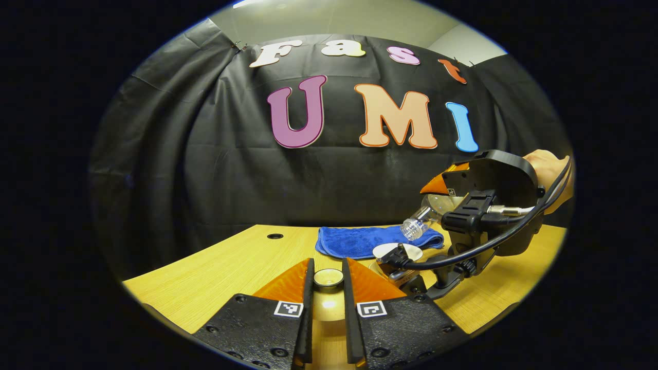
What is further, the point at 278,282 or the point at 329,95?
the point at 329,95

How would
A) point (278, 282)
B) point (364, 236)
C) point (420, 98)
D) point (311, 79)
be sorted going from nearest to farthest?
point (278, 282) < point (364, 236) < point (311, 79) < point (420, 98)

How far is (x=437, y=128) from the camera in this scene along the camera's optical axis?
1.789ft

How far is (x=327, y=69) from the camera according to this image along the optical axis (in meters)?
0.561

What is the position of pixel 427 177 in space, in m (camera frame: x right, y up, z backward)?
(0.395, 0.050, -0.568)

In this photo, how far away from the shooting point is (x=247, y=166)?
0.612m

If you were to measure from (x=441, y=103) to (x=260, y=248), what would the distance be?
96.4 cm

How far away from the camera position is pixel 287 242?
450 millimetres

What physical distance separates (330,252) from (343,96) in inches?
24.37

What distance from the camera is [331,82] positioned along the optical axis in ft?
1.835

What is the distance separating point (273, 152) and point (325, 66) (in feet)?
1.735

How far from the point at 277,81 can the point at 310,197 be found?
24.27 inches

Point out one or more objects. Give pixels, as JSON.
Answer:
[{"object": "teacup lid", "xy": [328, 278]}]

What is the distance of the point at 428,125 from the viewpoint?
54.3 cm

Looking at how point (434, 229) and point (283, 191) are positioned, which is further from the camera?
point (283, 191)

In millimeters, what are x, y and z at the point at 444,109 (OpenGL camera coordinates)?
(540, 417, -532)

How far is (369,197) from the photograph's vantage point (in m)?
0.604

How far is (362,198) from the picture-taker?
60.6 cm
